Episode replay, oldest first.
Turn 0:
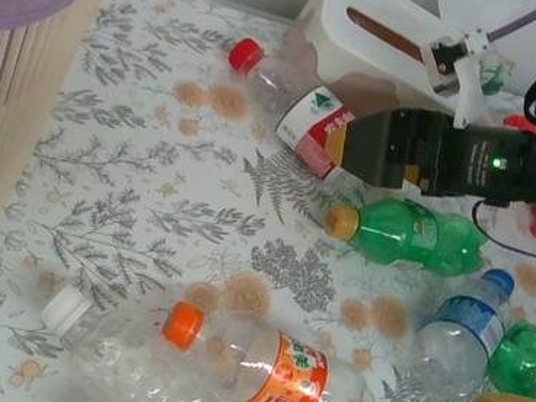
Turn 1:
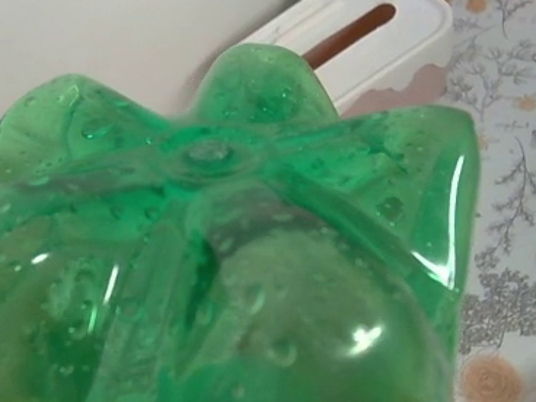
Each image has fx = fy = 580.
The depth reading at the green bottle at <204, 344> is 0.06 meters.
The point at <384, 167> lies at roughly 0.07 meters from the camera.
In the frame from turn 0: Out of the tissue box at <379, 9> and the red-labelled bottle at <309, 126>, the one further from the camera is the tissue box.
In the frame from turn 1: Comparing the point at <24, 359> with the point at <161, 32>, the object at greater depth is the point at <161, 32>.
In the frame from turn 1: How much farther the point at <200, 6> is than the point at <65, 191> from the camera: 0.50 meters.
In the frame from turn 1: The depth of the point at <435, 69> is 0.53 meters.
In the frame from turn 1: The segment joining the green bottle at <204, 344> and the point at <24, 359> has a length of 0.02 meters.
